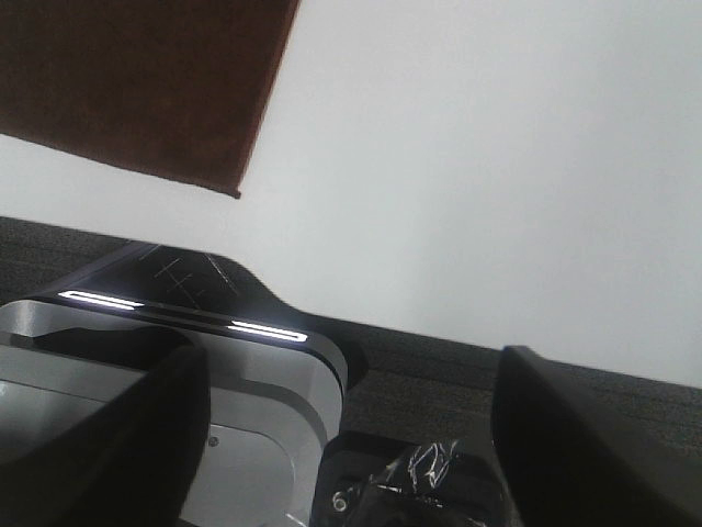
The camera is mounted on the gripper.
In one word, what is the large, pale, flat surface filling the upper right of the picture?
Table
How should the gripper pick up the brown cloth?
Pinch it gently by a corner or edge and lift it slowly so it doesn't slip.
Ranking pixel [211, 463] and pixel [661, 356] by distance from the camera, which comes out farther? Use a full sentence.
Seen from the camera, of pixel [211, 463] and pixel [661, 356] the further one is pixel [211, 463].
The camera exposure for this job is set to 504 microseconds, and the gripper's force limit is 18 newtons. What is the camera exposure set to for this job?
504 microseconds
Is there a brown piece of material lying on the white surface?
Yes, there is.
Along the viewing direction, how far away is the towel at [143, 89]? Use a full sentence.
The depth of the towel at [143, 89] is 32.9 centimeters.
Camera-to-pixel [535, 279] range? Use a full sentence.
The camera sees pixel [535, 279] at a depth of 30.5 centimeters.
